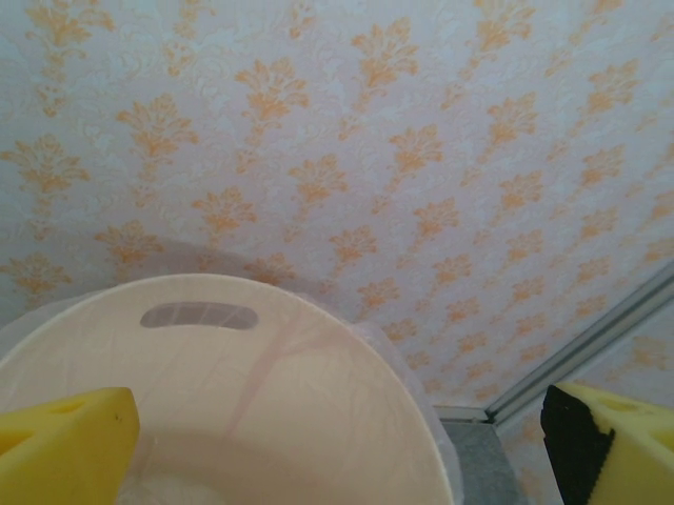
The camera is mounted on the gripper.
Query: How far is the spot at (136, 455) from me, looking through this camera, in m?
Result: Roughly 0.406 meters from the viewpoint.
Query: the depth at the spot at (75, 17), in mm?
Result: Close to 263 millimeters.
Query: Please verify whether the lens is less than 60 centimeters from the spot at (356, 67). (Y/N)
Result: Y
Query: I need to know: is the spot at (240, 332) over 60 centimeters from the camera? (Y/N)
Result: N
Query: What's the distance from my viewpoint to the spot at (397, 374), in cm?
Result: Maybe 30.7 centimeters.
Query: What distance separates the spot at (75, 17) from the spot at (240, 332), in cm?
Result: Approximately 24.8 centimeters.
